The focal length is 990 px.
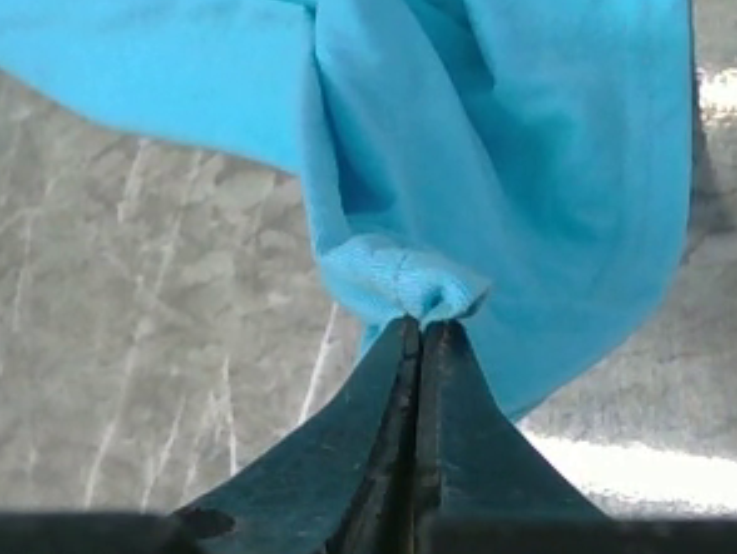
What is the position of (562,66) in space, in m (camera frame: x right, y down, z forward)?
(0.053, -0.058, 0.264)

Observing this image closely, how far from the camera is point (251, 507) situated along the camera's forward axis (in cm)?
8.2

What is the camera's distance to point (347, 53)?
264mm

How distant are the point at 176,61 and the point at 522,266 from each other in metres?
0.15

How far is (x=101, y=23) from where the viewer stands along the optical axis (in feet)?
1.18

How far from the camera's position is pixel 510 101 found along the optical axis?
0.27 m

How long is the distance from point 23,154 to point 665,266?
277 mm

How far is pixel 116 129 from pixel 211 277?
7.4cm

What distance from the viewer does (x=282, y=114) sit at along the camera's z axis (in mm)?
313

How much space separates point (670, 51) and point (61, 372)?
0.895 ft

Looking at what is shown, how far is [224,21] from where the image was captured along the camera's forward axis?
12.76 inches

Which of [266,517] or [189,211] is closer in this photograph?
[266,517]

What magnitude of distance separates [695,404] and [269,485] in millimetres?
196

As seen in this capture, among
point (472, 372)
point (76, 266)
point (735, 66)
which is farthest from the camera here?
point (76, 266)

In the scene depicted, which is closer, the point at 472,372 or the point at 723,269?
the point at 472,372

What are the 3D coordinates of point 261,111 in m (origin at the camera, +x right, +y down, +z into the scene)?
(-0.034, -0.054, 0.320)

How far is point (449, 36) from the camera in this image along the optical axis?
281mm

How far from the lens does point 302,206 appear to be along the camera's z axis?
1.091 feet

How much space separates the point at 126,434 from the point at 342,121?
18.1 centimetres

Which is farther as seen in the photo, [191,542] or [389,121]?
[389,121]

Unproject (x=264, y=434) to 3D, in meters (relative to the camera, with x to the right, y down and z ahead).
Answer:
(-0.035, 0.054, 0.347)

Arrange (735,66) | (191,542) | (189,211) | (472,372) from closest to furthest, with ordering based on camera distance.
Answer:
1. (191,542)
2. (472,372)
3. (735,66)
4. (189,211)

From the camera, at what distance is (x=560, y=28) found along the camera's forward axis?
265 mm
